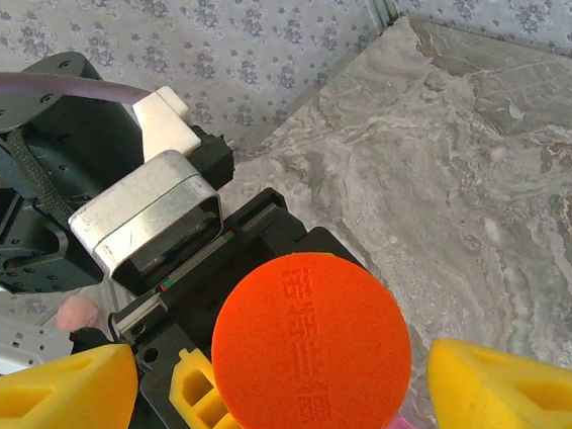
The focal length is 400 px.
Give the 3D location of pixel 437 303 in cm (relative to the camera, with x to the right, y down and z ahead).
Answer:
(16.9, 9.9, 44.4)

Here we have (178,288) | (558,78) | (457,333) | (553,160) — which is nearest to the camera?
(178,288)

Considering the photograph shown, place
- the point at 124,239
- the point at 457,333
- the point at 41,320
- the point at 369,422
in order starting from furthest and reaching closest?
1. the point at 41,320
2. the point at 457,333
3. the point at 124,239
4. the point at 369,422

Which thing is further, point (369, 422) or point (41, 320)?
point (41, 320)

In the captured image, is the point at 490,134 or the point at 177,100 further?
the point at 490,134

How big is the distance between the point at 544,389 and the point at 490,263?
1.339 ft

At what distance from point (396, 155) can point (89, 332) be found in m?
0.504

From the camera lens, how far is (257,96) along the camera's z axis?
30.93 inches

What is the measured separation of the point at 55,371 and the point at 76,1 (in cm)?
65.3

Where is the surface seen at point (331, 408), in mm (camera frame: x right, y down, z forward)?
(10, 44, 90)

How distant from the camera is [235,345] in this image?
94 mm

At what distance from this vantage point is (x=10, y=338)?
435 millimetres

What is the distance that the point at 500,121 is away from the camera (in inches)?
20.82

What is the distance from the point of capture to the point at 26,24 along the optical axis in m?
0.550

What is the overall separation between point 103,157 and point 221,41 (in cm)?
57.6

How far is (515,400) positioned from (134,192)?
4.18 inches

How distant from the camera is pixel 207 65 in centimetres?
70.6

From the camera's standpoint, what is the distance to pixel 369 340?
3.76 inches

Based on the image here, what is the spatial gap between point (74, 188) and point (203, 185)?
0.359 feet

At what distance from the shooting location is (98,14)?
585mm

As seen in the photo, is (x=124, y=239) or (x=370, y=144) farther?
(x=370, y=144)

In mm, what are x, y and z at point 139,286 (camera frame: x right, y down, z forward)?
(-51, 25, 137)

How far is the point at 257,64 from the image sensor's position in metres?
0.749
